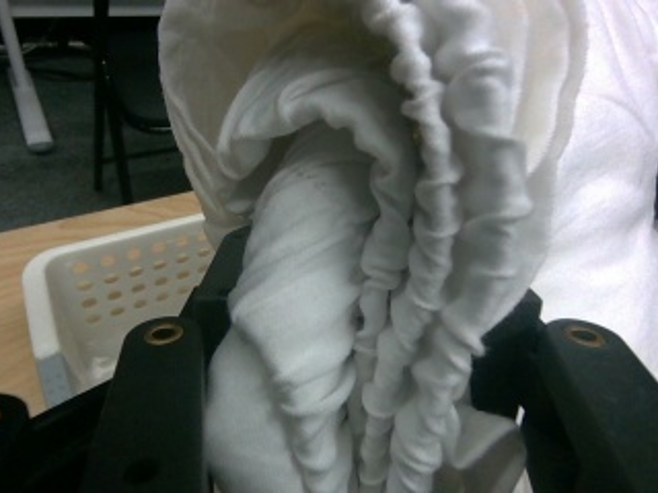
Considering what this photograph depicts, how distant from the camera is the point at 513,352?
0.246ft

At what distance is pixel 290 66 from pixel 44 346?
7.39 inches

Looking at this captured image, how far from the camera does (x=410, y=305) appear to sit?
68 mm

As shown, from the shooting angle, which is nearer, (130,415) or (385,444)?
(130,415)

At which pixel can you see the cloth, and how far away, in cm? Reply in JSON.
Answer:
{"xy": [364, 309], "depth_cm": 7.2}

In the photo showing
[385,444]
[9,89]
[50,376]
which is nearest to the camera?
[385,444]

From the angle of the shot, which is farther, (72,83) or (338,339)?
(72,83)

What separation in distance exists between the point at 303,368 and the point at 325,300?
11 mm

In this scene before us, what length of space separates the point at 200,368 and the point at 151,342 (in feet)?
0.037

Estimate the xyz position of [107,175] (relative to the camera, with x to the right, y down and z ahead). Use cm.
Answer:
(-63.5, -20.4, 124.7)

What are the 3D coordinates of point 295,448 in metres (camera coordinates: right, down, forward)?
(-0.005, 0.032, 0.070)

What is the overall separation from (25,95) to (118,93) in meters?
0.815

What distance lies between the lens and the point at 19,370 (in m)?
0.263

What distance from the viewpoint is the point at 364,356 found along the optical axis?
73mm

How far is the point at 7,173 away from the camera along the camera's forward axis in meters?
1.177

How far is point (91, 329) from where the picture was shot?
27.6 cm

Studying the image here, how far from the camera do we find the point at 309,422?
69 mm

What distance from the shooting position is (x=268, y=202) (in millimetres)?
76
